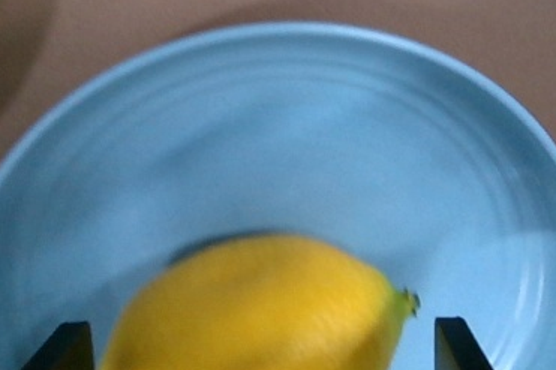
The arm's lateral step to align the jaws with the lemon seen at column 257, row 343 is 0.2 cm left.
